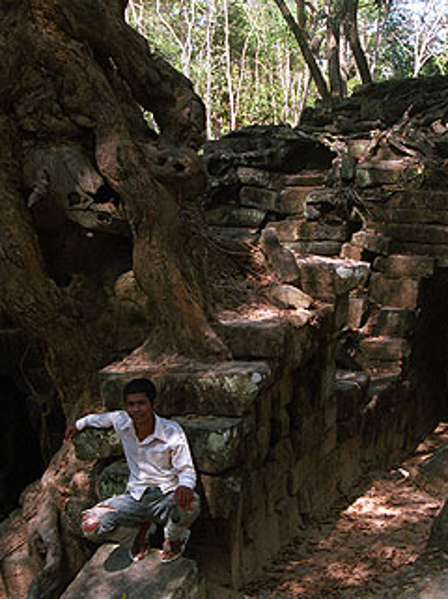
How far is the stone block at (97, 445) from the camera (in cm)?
457.0
